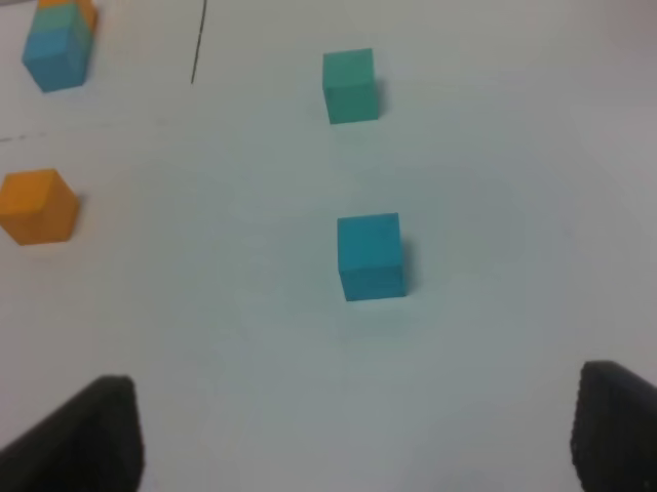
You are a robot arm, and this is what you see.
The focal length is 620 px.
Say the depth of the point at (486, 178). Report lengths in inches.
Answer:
The camera is 17.9 in from the point at (486, 178).
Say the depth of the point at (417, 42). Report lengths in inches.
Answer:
The camera is 22.2 in from the point at (417, 42).
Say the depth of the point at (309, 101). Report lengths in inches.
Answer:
The camera is 21.0 in from the point at (309, 101).
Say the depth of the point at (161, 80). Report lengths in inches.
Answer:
The camera is 22.7 in from the point at (161, 80).
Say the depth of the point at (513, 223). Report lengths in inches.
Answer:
The camera is 16.9 in from the point at (513, 223).
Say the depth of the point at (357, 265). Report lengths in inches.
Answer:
The camera is 14.8 in from the point at (357, 265).
